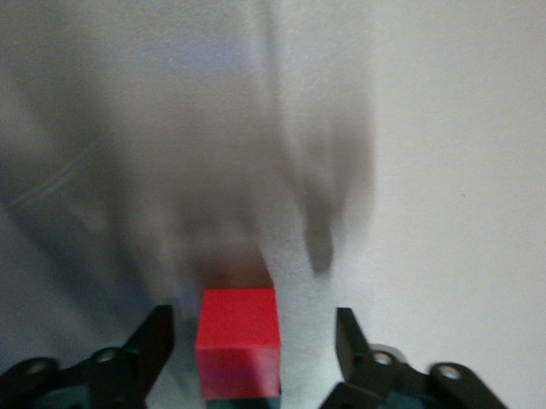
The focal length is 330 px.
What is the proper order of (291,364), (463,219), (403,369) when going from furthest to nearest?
(291,364) → (463,219) → (403,369)

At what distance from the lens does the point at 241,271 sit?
0.512ft

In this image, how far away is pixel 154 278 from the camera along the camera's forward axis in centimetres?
15.4

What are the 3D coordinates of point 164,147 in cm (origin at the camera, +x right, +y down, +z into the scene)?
(-4.2, -2.3, 12.6)

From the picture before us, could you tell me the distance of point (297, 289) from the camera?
0.540 feet

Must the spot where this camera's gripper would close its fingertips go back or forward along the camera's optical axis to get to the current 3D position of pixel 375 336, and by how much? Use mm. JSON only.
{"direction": "forward", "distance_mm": 22}

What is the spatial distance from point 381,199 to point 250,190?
0.190 ft

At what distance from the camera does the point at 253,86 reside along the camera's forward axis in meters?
0.12

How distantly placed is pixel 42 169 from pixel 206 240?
69mm

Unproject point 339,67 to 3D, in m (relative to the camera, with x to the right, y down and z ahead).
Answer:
(0.023, -0.050, 0.118)

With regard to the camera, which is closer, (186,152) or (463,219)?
(186,152)

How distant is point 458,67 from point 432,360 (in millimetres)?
168

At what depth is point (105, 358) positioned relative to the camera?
4.23 inches

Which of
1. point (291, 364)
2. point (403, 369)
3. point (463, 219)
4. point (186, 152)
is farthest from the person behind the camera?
point (291, 364)

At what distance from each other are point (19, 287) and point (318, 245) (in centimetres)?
13.8

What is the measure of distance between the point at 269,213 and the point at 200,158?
37 mm

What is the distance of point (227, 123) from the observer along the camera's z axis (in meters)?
0.12

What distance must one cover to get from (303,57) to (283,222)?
67 mm

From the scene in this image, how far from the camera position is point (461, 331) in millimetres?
191

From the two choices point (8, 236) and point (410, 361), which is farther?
point (410, 361)

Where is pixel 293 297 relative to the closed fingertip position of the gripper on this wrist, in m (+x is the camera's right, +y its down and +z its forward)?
(0.019, -0.017, 0.003)

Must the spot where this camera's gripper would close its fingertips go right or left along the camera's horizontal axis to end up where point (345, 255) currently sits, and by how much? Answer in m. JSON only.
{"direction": "right", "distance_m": 0.043}

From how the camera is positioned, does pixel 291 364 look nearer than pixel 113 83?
No

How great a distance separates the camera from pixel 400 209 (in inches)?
5.86

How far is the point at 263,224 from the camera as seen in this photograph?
0.477ft

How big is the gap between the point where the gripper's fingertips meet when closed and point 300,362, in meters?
0.04

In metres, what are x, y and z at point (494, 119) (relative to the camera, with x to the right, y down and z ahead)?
(0.088, -0.036, 0.132)
